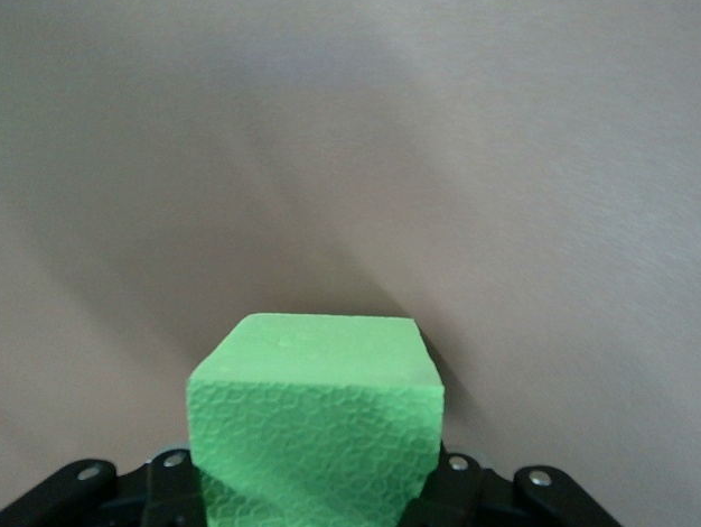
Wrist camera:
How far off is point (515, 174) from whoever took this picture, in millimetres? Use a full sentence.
In camera coordinates, point (515, 174) has a depth of 139 millimetres.
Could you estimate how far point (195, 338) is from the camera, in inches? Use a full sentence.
The range from the camera to point (195, 338) is 7.2 inches.
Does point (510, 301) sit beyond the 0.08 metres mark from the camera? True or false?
true
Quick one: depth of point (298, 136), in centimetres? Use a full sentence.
Point (298, 136) sits 15.4 centimetres from the camera.
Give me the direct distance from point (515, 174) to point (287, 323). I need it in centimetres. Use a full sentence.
The estimated distance from point (287, 323) to point (515, 174) is 9.0 centimetres.
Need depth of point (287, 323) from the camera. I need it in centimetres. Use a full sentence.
From the viewpoint of this photo, point (287, 323) is 14.9 centimetres away.
